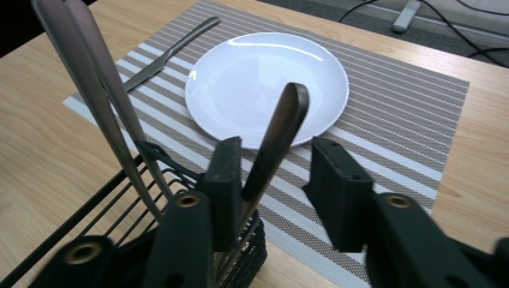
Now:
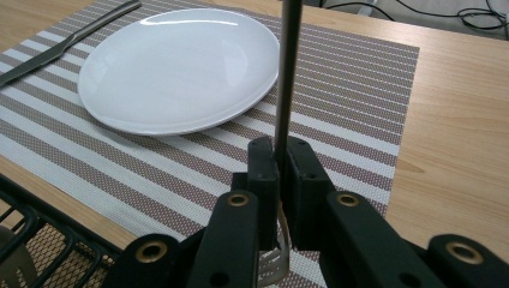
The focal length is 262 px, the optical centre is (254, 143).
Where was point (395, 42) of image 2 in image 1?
[447, 75]
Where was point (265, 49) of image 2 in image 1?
[333, 77]
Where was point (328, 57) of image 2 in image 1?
[386, 86]
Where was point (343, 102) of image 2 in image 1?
[398, 130]
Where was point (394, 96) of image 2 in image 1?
[441, 128]
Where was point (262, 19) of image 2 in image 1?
[326, 43]
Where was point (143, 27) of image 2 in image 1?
[231, 47]
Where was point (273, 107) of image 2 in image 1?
[339, 130]
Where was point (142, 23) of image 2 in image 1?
[229, 43]
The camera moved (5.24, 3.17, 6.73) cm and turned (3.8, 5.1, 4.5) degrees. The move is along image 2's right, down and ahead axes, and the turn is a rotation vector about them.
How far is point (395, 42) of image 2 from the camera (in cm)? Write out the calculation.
Match in image 1: (447, 75)
Lens distortion: small
With the camera's turn undone = (447, 75) rotated by (-3.8, -5.1, -4.5) degrees = (406, 84)
Parallax in y = 84 - 42 = 42 px
Pixels from centre = 84 - 143 = -59 px
Depth = (focal length * move down - pixels from centre * move ahead) / parallax = (262 * 3.17 - (-59) * 6.73) / 42 = (830.54 - (-397.07)) / 42 = 1227.61 / 42 = 29.2 cm
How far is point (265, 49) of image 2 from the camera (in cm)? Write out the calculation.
Match in image 1: (333, 77)
Lens distortion: small
With the camera's turn undone = (333, 77) rotated by (-3.8, -5.1, -4.5) degrees = (303, 92)
Parallax in y = 92 - 49 = 43 px
Pixels from centre = 92 - 143 = -51 px
Depth = (focal length * move down - pixels from centre * move ahead) / parallax = (262 * 3.17 - (-51) * 6.73) / 43 = (830.54 - (-343.23)) / 43 = 1173.77 / 43 = 27.3 cm
